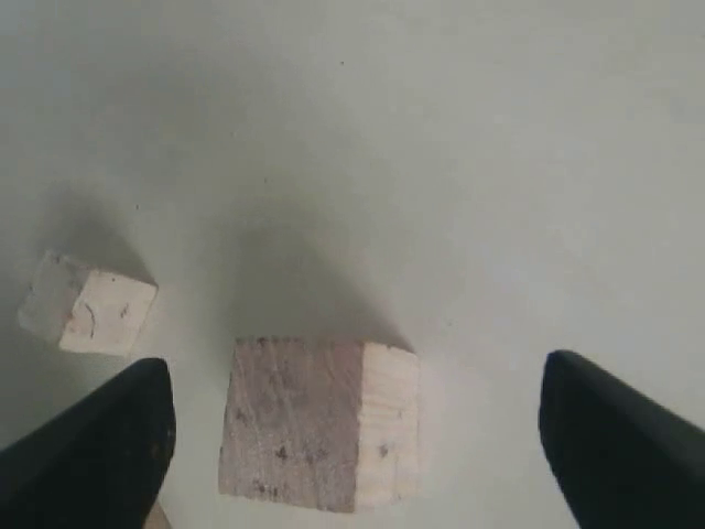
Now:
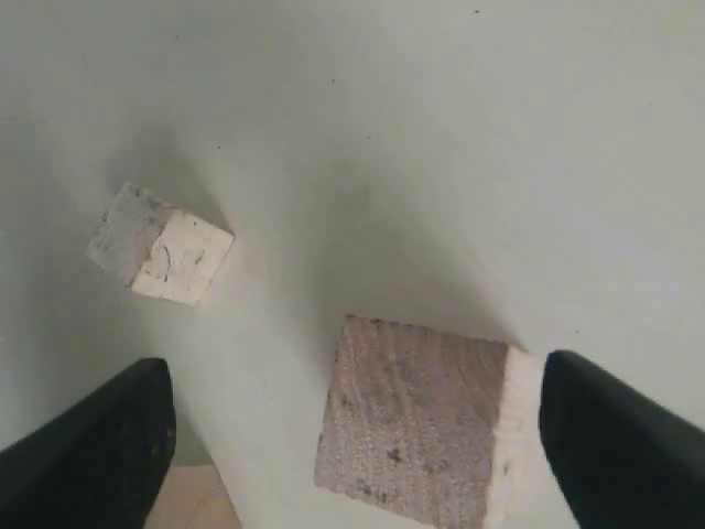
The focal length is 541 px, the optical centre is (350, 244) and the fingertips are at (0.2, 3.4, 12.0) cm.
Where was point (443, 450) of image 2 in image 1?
[320, 441]
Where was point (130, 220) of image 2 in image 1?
[52, 286]
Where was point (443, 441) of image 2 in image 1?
[319, 433]
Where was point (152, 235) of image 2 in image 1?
[73, 296]
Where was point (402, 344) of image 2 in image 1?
[282, 356]
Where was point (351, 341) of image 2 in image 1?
[241, 361]
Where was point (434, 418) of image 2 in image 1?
[311, 415]
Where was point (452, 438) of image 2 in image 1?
[326, 429]
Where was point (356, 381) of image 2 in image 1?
[247, 395]
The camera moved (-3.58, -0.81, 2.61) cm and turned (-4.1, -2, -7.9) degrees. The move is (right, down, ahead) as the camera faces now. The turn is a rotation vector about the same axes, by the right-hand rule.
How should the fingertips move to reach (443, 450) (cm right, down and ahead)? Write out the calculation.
Match in image 1: (320, 441)
Lens distortion: small
Without the rotation = (320, 441) rotated by (4.1, 2, 7.9) degrees = (316, 393)
Parallax in x = 316 − 443 = -127 px
Pixels from centre = 316 − 350 = -34 px
Depth = (focal length × move right − pixels from centre × move ahead) / parallax = (541 × (-3.58) − (-34) × 2.61) / (-127) = (-1936.78 − (-88.74)) / (-127) = -1848.04 / (-127) = 14.6 cm
Right of the camera = (x − centre x) × depth / focal length = (443 − 350) × 14.6 / 541 = 2.5 cm
Down from the camera = (y − centre y) × depth / focal length = (450 − 244) × 14.6 / 541 = 5.6 cm
From the fingertips = (right, down, depth) − fingertips = (2.5, 5.6, 14.6) − (0.2, 3.4, 12.0) = (2.3, 2.2, 2.6) cm
Between the fingers? no
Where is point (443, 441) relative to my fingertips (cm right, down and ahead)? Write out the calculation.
Match in image 1: (319, 433)
Lens distortion: small
Without the rotation = (319, 433) rotated by (4.1, 2, 7.9) degrees = (316, 386)
Parallax in x = 316 − 443 = -127 px
Pixels from centre = 316 − 350 = -34 px
Depth = (focal length × move right − pixels from centre × move ahead) / parallax = (541 × (-3.58) − (-34) × 2.61) / (-127) = (-1936.78 − (-88.74)) / (-127) = -1848.04 / (-127) = 14.6 cm
Right of the camera = (x − centre x) × depth / focal length = (443 − 350) × 14.6 / 541 = 2.5 cm
Down from the camera = (y − centre y) × depth / focal length = (441 − 244) × 14.6 / 541 = 5.3 cm
From the fingertips = (right, down, depth) − fingertips = (2.5, 5.3, 14.6) − (0.2, 3.4, 12.0) = (2.3, 1.9, 2.6) cm
Between the fingers? no
